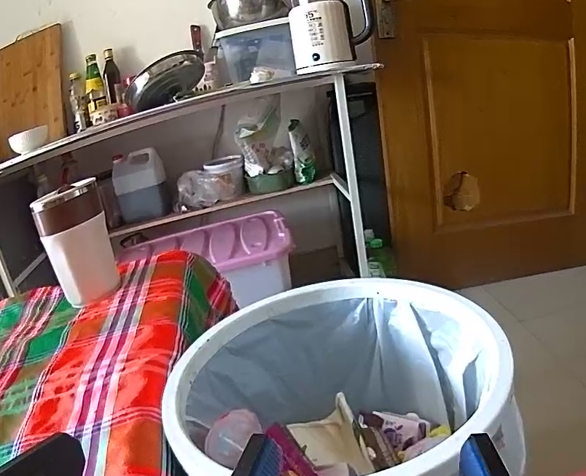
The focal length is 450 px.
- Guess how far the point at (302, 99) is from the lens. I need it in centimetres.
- 144.6 centimetres or so.
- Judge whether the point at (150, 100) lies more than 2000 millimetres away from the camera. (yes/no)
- No.
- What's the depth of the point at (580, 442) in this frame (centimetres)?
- The point at (580, 442) sits about 69.7 centimetres away.
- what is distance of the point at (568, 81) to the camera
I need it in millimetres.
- Its depth is about 1169 millimetres.
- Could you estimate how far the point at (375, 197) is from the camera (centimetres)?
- Approximately 133.2 centimetres.
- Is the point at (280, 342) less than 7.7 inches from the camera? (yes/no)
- No.
